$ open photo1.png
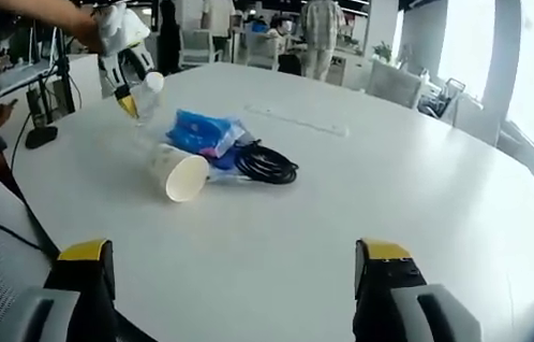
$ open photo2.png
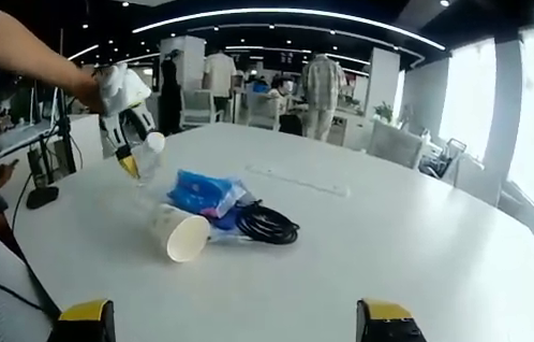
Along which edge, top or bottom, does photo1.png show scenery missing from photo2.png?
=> Bottom.
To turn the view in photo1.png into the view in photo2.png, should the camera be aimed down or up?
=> Up.
